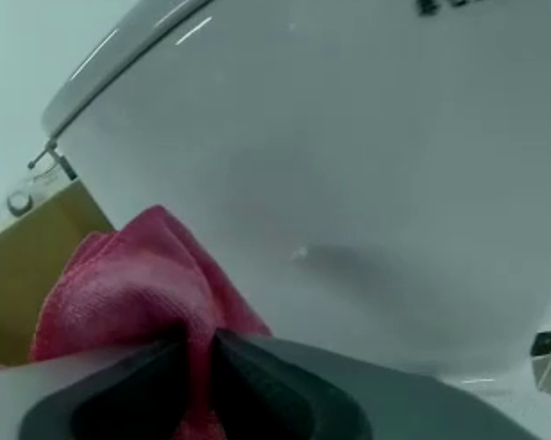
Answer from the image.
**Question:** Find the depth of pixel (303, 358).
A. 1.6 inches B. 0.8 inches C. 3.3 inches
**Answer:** C.

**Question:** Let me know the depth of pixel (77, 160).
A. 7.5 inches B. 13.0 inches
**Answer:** A.

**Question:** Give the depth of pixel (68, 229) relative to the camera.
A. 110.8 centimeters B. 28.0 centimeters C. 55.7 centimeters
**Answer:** B.

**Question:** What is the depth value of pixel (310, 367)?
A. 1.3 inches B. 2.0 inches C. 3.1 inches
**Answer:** C.

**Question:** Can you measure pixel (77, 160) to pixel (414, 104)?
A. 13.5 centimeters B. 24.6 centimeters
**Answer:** B.

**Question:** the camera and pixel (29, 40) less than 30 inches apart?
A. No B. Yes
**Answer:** B.

